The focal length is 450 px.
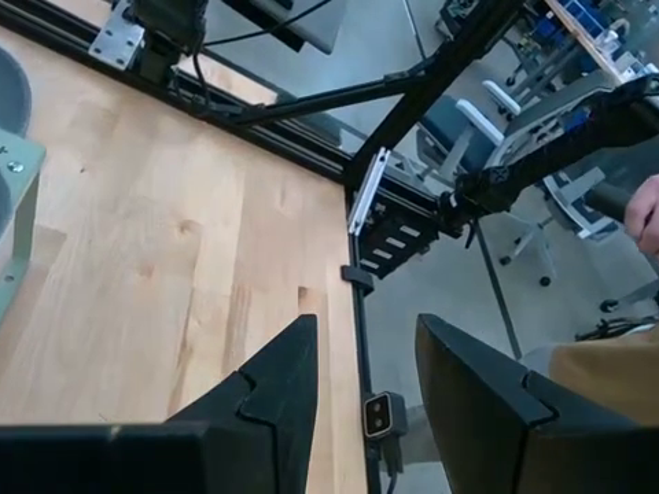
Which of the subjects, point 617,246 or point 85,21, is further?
point 617,246

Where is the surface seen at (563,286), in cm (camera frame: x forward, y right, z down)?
(310.3, 163.1, 27.3)

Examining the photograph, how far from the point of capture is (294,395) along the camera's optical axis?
0.070 meters

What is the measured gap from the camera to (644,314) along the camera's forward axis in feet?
10.204

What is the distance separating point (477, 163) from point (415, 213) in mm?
1232

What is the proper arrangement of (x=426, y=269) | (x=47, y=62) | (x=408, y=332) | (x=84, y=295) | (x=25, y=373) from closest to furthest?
(x=25, y=373), (x=84, y=295), (x=47, y=62), (x=408, y=332), (x=426, y=269)

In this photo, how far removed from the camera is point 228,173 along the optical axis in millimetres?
655

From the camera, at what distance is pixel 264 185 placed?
68.6cm

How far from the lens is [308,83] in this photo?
9.037 ft

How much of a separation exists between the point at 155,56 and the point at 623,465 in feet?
2.337

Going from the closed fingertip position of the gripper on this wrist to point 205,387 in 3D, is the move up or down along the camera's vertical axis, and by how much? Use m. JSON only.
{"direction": "down", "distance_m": 0.125}

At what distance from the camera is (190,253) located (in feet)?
1.766

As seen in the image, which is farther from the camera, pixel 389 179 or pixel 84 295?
pixel 389 179

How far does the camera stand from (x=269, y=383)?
70 millimetres

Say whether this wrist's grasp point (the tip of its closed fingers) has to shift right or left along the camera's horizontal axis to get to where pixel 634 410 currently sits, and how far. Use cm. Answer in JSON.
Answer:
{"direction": "right", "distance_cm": 37.0}

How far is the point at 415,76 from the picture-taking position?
658mm

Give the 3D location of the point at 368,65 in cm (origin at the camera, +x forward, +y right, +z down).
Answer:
(348.1, 30.4, -142.0)

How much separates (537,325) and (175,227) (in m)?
2.528

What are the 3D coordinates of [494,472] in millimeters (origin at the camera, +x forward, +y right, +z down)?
(67, 25, 34)

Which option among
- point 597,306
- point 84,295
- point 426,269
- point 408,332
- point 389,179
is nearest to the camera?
point 84,295

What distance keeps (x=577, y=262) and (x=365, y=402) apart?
3.483 metres

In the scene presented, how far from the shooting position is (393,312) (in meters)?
1.984

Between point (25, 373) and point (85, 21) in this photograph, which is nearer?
point (25, 373)

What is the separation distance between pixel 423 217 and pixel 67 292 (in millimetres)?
632

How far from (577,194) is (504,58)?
11.059 feet

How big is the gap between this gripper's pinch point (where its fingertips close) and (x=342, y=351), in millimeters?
489

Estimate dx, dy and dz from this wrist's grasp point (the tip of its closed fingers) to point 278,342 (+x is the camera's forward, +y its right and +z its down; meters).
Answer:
(-0.021, -0.019, -0.001)
